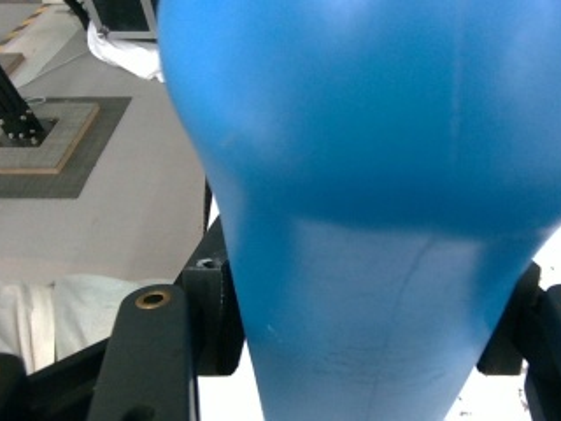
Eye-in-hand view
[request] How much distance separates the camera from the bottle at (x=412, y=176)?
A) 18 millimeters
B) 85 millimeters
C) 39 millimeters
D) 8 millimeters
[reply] C
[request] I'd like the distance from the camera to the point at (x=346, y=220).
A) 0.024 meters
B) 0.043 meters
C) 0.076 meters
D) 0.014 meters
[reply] B
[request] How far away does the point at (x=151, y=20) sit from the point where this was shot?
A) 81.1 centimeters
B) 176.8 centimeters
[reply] B
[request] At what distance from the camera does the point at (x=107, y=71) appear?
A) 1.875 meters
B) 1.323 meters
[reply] A
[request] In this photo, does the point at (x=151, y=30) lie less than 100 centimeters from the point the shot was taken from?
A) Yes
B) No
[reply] B
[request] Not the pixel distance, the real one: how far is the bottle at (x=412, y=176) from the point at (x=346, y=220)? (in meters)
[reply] 0.009 meters.
